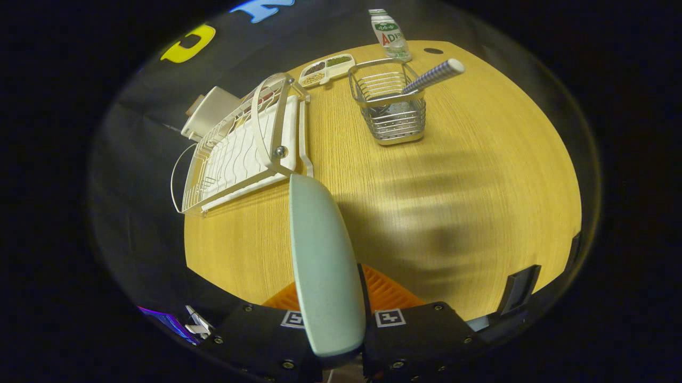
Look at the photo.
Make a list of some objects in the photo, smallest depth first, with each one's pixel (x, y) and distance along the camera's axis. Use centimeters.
1. white divided tray: [329, 73]; 31.6 cm
2. white dish rack: [253, 148]; 32.4 cm
3. white divided tray: [234, 159]; 35.0 cm

